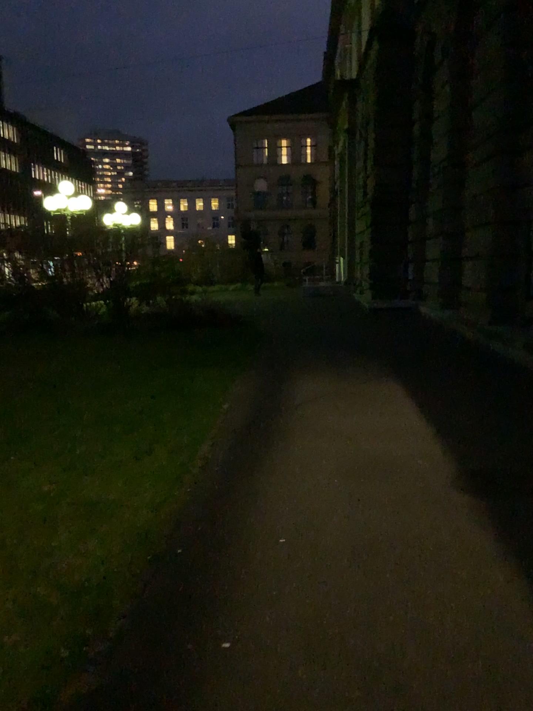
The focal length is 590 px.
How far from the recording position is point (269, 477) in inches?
155

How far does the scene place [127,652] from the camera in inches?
88.0

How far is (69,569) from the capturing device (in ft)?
9.19

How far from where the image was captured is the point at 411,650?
7.21ft

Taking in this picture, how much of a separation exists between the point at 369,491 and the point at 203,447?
4.88ft

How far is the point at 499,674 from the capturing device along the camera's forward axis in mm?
2057

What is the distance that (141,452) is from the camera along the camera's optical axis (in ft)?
14.5

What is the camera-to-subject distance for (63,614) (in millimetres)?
2459

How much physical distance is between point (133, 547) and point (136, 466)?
3.76 ft

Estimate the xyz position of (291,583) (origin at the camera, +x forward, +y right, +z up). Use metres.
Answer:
(2.66, 0.12, -1.06)

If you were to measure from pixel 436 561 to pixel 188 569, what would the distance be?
46.4 inches

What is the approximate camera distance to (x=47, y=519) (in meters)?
3.31

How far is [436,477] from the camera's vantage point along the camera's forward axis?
381 centimetres

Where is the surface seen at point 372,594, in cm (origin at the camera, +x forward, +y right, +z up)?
(255, 46, -107)

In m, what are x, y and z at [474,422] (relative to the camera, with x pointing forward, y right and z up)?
(4.91, 1.75, -0.62)

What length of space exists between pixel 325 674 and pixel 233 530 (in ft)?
3.90
